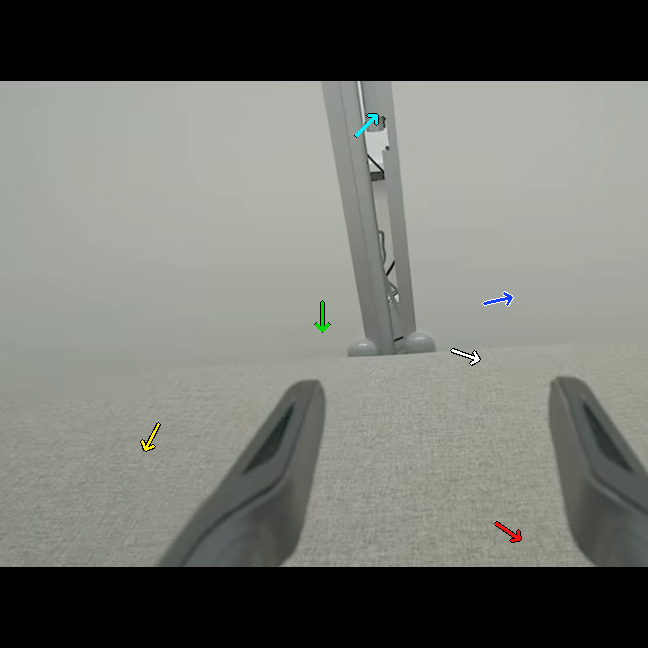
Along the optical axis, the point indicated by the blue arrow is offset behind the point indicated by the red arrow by 440 mm.
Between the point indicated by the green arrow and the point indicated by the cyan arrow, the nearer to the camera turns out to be the point indicated by the cyan arrow.
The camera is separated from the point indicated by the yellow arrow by 339 mm.
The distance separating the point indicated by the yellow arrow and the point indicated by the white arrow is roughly 217 mm.
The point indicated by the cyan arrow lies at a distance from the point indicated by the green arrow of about 266 mm.
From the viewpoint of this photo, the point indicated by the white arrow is 381 mm away.
